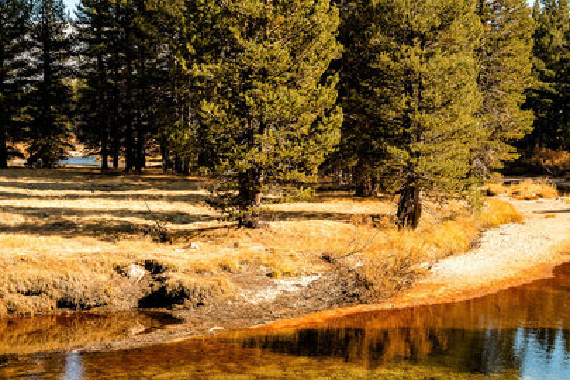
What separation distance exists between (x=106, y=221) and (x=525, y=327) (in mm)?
18136

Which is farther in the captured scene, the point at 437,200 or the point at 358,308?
the point at 437,200

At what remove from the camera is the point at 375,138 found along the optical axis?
101 feet

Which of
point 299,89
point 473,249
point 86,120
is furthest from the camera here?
point 86,120

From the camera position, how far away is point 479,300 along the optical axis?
25240mm

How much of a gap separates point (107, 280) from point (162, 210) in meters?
11.7

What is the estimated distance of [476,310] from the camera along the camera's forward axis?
23790 millimetres

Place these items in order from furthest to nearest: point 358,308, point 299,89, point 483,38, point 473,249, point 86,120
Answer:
point 86,120 > point 483,38 > point 473,249 > point 299,89 > point 358,308

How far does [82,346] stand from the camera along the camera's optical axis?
1832cm

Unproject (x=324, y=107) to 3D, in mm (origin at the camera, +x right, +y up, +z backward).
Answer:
(1592, 3330, -27704)

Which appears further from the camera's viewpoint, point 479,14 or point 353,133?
point 479,14

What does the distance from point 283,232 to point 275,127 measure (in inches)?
174

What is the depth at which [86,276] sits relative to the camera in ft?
72.8

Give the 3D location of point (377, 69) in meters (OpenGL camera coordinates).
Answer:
(4.28, 5.55, -31.62)

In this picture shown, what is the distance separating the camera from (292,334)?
20365 millimetres

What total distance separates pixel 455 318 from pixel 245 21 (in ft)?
46.0

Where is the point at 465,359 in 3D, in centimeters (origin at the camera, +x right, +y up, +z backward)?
(488, -461, -1830)

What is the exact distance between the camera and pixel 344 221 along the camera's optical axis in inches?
1252

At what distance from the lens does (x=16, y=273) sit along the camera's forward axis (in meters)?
21.6

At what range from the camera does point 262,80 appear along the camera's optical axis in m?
26.9

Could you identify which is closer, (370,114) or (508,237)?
(370,114)

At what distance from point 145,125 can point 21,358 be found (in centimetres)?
3753

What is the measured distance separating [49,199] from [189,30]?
14.6 m
